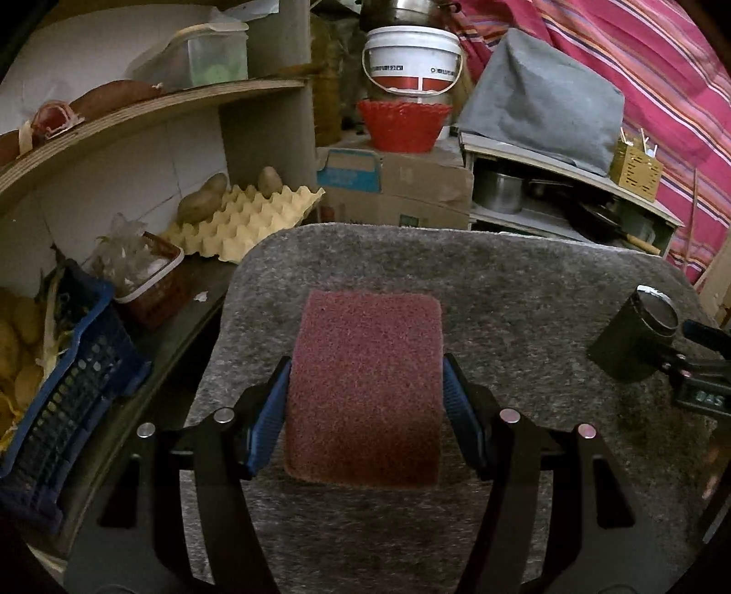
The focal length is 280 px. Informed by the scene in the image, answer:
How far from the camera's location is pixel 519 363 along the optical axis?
18.9 cm

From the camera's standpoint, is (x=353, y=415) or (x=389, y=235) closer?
(x=353, y=415)

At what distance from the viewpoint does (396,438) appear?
94mm

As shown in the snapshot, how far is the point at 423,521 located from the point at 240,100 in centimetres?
78.0

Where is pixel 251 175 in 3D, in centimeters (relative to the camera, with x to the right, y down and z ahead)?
(-29.4, -30.0, 64.5)

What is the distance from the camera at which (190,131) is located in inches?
19.15

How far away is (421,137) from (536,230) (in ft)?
1.379

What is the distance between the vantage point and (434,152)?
2.020 ft

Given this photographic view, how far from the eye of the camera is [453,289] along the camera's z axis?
24.9 centimetres

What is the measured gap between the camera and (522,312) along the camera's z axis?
0.229 meters

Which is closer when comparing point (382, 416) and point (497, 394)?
point (382, 416)

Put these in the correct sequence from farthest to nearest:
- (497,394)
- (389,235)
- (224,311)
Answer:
(389,235) > (224,311) > (497,394)

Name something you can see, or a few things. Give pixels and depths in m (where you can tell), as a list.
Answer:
- cardboard box (398, 192): 0.596 m
- red basket (402, 124): 0.553 m
- small brown basket (151, 283): 0.292 m
- grey felt mat (503, 283): 0.254 m
- white bucket (411, 60): 0.591 m
- can (635, 338)

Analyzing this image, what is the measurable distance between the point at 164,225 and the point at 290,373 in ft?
1.934

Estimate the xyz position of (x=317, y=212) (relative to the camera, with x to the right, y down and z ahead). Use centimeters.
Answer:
(-11.6, -19.2, 66.0)

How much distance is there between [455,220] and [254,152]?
1.662 ft

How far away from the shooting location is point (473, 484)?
127 millimetres

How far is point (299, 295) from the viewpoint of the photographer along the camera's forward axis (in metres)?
0.248
